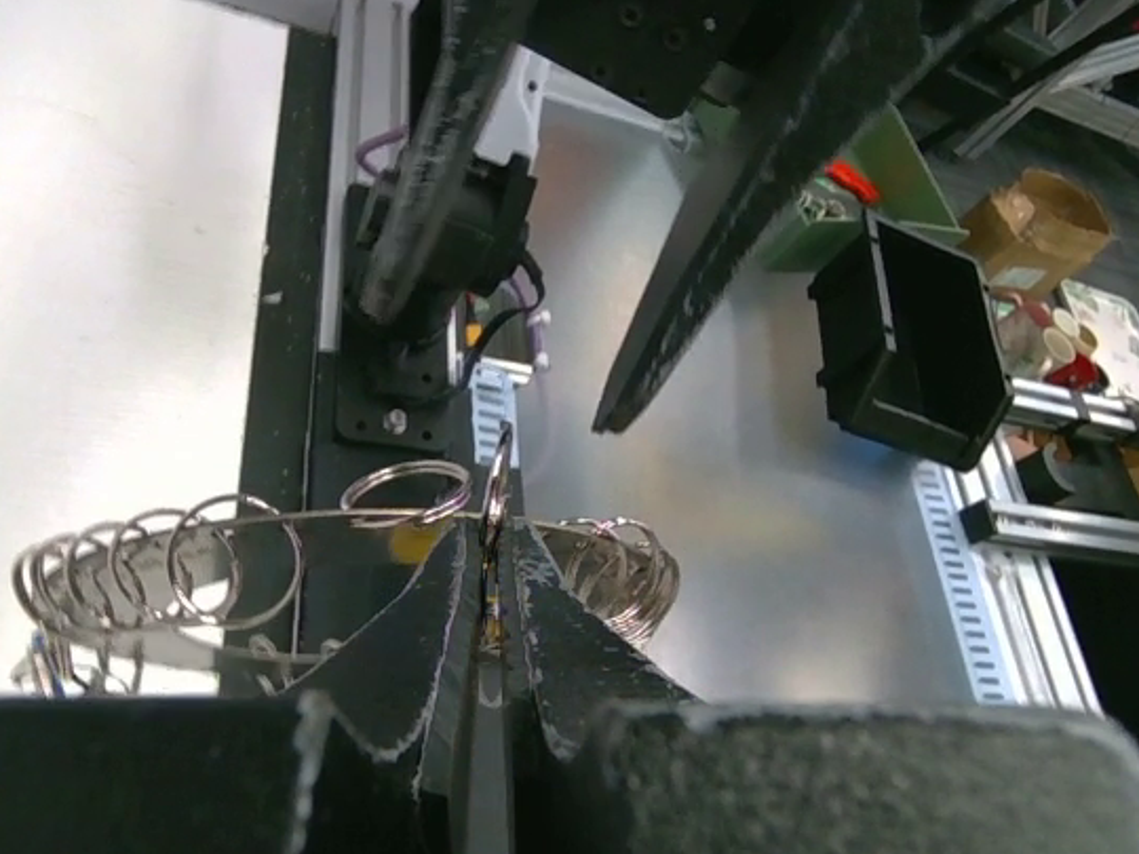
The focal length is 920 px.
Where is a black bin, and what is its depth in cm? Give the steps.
Pixel: (914, 380)
Edge pixels: (816, 303), (1011, 389)
Apparent span = sqrt((1011 - 816)^2 + (389 - 303)^2) = 213 px
True span: about 15.6 cm
Depth = focal length * true span / apparent span = 920 * 15.6 / 213 = 67.4 cm
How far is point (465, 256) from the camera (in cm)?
47.3
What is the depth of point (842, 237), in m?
0.73
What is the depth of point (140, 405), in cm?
48.4
